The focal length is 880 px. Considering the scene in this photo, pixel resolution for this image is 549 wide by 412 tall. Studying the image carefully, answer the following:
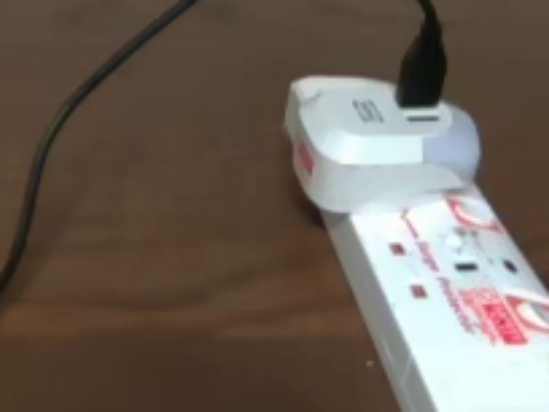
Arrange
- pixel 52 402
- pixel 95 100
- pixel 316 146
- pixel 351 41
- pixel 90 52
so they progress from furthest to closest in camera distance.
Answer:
pixel 351 41, pixel 90 52, pixel 95 100, pixel 316 146, pixel 52 402

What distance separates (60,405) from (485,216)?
0.584 ft

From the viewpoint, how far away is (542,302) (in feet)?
1.08

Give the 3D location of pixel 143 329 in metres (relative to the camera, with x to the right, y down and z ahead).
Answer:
(-0.049, 0.045, 0.326)

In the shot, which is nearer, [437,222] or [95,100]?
[437,222]

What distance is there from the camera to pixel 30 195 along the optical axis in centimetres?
36.2

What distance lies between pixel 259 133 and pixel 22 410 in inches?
7.66

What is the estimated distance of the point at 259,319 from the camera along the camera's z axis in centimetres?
34.0

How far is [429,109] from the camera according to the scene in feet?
1.18

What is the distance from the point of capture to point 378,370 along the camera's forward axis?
328mm

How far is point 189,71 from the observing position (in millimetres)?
477

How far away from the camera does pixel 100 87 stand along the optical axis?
17.87 inches

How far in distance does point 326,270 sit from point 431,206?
0.05 meters

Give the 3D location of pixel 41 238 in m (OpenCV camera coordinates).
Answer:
(-0.097, 0.014, 0.357)

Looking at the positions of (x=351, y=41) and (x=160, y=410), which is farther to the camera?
(x=351, y=41)

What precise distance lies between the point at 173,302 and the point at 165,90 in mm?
155

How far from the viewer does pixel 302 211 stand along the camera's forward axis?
15.45 inches

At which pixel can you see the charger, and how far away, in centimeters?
[30,187], 36.6 centimeters
